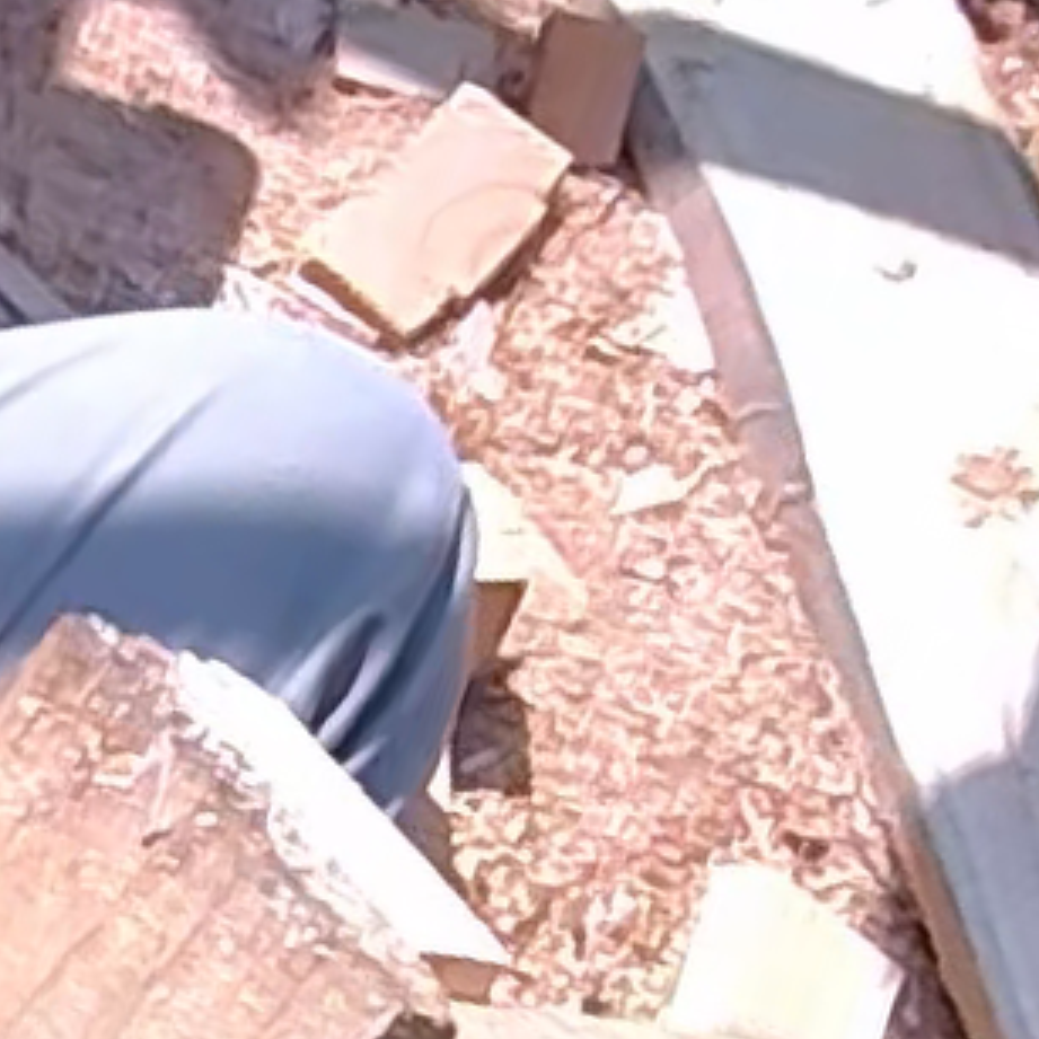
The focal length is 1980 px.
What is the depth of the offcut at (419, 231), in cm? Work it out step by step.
Edge pixels: (349, 311), (537, 128)
True size ≈ 10.1 cm
Size in the image = √((537 − 349)² + (311 − 128)²) = 262 px
Distance from the camera = focal length × true size / size in the image = 1980 × 10.1 / 262 = 76.3 cm
